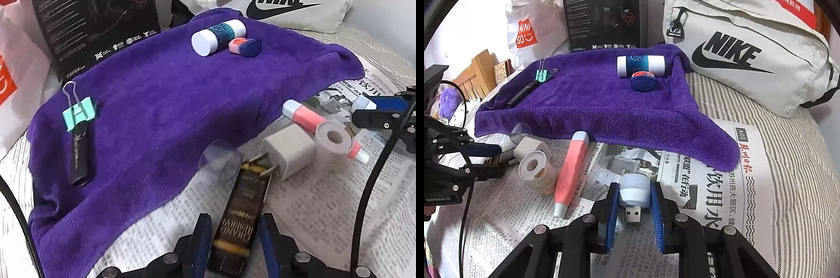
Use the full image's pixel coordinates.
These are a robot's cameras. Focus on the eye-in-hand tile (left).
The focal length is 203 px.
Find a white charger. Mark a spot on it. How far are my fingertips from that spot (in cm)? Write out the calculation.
Where the fingertips would meet: pixel (234, 220), depth ≈ 13.1 cm
White charger: pixel (289, 153), depth ≈ 12.5 cm
Forward = object depth - fingertip depth = 12.5 - 13.1 = -0.6 cm
Right of the fingertips ≈ 3.5 cm
Down from the fingertips ≈ -4.4 cm
Straight-line distance = √(forward² + right² + down²) = √((-0.6)² + 3.5² + (-4.4)²) = 5.7 cm
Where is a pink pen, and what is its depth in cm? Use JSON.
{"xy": [304, 118], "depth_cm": 16.2}
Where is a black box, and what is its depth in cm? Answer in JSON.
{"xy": [238, 222], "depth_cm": 11.7}
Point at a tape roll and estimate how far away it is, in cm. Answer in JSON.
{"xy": [332, 138], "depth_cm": 13.2}
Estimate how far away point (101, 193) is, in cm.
9.9
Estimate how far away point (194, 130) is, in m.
0.12
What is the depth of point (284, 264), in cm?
7.2
